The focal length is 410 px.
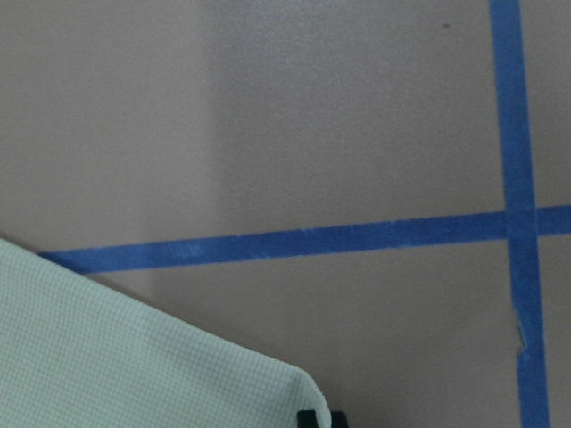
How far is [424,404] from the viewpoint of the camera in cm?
15.2

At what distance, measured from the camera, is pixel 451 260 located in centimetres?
14.8

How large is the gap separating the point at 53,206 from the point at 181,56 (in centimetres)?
7.8

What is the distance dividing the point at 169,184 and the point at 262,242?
0.042m

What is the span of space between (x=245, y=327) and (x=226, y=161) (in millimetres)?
64

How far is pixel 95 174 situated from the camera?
0.529 feet

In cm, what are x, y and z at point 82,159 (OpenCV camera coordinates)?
(-8.0, -2.1, 16.1)

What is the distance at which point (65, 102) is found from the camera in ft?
0.528

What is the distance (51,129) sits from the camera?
0.162 metres

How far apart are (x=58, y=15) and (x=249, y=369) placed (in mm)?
154

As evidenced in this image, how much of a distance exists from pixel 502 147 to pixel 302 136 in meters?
0.071

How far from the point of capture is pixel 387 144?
0.149 m

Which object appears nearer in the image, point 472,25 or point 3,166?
point 472,25

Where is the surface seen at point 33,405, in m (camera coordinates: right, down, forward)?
(-0.101, 0.077, 0.164)

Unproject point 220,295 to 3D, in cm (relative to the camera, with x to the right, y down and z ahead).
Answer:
(-2.5, 3.2, 15.8)

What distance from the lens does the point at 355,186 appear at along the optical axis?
0.151m

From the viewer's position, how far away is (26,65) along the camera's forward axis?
0.532 feet

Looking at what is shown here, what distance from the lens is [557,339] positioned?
146 mm

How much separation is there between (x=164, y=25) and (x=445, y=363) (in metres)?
0.163
